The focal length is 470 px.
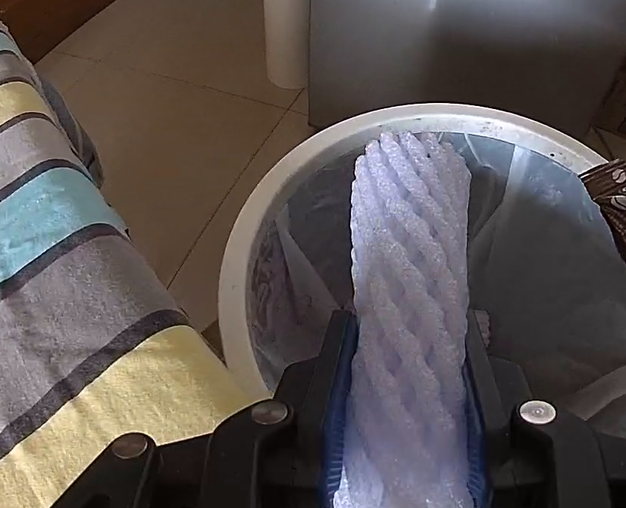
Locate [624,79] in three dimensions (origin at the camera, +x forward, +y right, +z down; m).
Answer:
(0.790, 0.665, -0.372)

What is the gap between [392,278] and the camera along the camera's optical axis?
10.8 centimetres

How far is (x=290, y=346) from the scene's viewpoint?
10.78 inches

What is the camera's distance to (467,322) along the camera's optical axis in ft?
0.34

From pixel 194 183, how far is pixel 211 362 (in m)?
0.75

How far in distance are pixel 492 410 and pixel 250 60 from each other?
1.13 metres

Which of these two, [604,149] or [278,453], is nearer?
[278,453]

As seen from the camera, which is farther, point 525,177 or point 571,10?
point 571,10

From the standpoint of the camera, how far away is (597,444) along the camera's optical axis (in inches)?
2.40

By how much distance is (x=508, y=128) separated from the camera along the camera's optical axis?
261 mm

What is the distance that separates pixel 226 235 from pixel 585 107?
0.61 metres

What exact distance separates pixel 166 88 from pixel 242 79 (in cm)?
18.6

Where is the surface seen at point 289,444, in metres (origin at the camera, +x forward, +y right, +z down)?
(0.077, -0.005, 0.033)

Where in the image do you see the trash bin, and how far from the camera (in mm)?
(261, 219), 224 mm

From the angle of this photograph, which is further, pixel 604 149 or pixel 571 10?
pixel 604 149

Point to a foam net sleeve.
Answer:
(408,279)

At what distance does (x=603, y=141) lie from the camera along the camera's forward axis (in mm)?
898

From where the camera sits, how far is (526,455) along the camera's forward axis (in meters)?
0.07

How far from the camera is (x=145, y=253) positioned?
77.9cm
